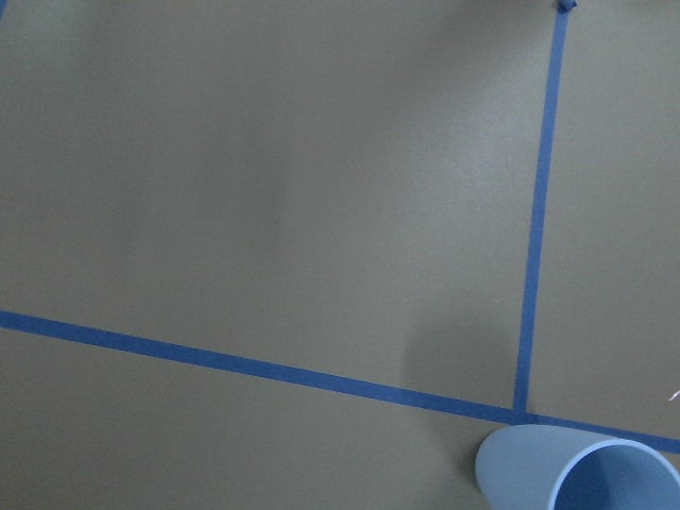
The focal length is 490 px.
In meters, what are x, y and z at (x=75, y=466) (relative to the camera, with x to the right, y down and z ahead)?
(-0.160, 0.127, 0.298)

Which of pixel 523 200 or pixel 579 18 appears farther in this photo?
pixel 579 18

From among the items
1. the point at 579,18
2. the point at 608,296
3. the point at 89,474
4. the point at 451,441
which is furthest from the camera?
the point at 579,18

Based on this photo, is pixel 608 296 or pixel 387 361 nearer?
pixel 387 361

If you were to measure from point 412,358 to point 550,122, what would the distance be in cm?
20.8

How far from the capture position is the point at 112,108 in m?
0.331

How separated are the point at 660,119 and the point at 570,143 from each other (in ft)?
0.273

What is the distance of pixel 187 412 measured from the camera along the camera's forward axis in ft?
1.020

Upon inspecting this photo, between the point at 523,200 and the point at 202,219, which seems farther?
the point at 523,200

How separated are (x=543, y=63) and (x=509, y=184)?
0.104 meters

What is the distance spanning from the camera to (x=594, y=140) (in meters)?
0.378

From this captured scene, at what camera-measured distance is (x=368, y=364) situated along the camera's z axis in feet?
1.085

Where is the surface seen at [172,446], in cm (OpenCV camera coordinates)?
(-10.4, 11.7, 30.7)

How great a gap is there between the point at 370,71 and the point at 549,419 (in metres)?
0.277

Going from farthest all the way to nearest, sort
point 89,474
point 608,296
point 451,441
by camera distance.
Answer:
point 608,296, point 451,441, point 89,474

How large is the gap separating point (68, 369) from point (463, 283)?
0.263 metres

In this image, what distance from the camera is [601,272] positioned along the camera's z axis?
36.4 centimetres

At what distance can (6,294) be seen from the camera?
30.6 cm

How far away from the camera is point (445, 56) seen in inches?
14.61

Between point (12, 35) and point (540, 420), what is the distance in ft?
1.454

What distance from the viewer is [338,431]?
1.056ft

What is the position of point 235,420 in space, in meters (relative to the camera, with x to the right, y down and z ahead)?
(-0.067, 0.103, 0.314)

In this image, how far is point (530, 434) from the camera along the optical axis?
296mm
